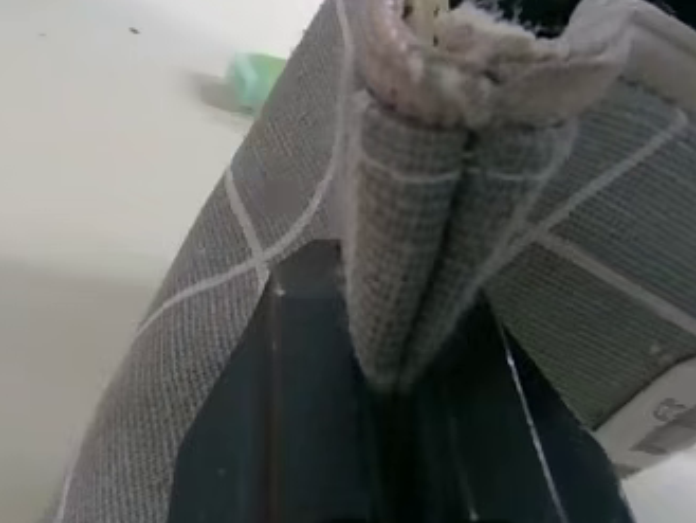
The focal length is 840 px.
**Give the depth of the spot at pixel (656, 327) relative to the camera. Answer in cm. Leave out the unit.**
11.6

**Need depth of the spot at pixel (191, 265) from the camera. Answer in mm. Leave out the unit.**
126

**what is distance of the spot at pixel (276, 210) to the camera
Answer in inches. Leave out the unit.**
4.6

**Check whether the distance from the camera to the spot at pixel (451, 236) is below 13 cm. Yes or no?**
yes

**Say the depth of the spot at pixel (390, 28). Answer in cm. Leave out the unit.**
5.8

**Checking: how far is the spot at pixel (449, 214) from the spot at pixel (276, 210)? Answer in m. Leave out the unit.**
0.057

